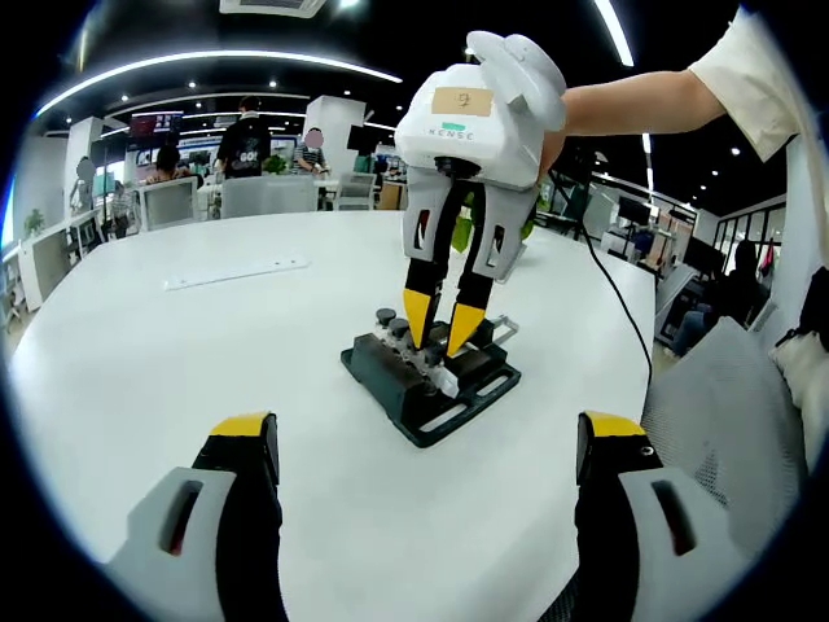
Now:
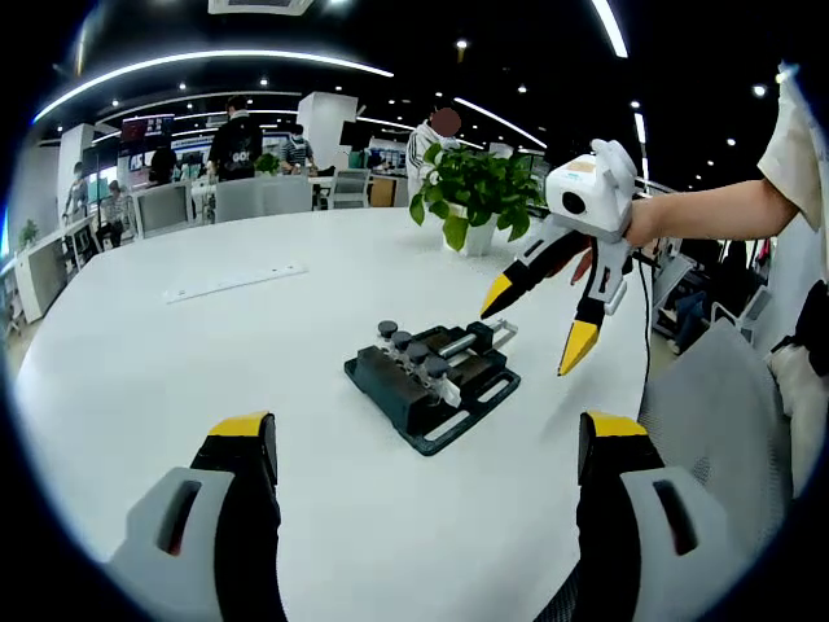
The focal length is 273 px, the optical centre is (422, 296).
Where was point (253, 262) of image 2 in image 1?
[256, 256]
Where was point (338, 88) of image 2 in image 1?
[347, 93]
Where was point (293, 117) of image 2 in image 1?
[301, 120]
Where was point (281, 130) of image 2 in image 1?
[289, 133]
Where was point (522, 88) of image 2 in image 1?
hidden
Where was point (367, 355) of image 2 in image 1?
[363, 342]
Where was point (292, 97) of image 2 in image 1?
[300, 100]
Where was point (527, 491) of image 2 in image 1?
[526, 488]
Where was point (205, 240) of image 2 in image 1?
[209, 234]
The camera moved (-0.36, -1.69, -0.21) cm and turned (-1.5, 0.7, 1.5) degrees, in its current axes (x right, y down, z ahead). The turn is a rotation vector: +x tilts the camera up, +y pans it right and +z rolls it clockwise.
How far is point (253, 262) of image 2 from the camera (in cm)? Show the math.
Match in image 1: (256, 256)
Lens distortion: too large to triangulate
Depth ≈ 51.0 cm
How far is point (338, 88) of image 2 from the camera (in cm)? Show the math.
Match in image 1: (347, 93)
Lens distortion: too large to triangulate
Depth ≈ 422.8 cm
